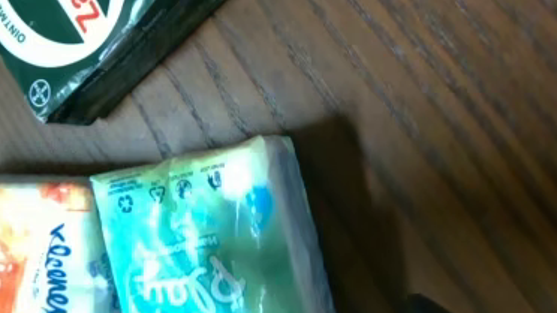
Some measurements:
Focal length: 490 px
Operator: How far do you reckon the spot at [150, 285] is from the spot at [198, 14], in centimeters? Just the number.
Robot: 7.4
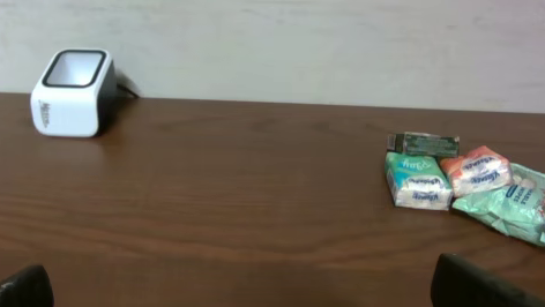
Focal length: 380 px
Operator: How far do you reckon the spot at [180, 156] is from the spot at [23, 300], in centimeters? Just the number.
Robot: 39.1
